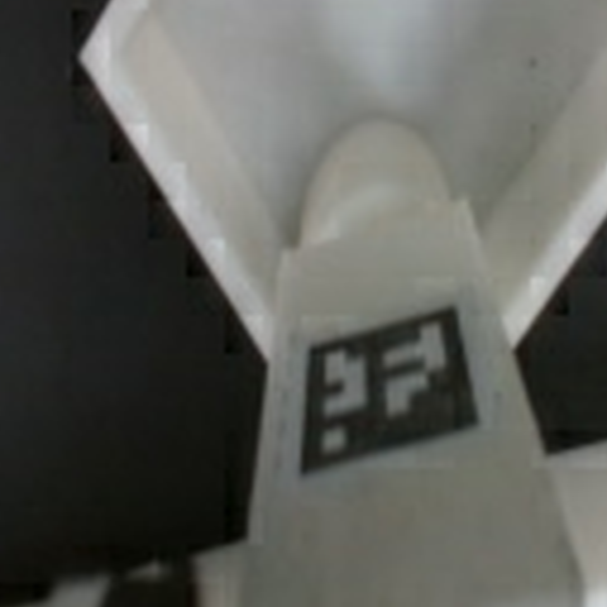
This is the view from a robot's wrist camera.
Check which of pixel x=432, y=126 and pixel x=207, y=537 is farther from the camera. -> Pixel x=207, y=537.
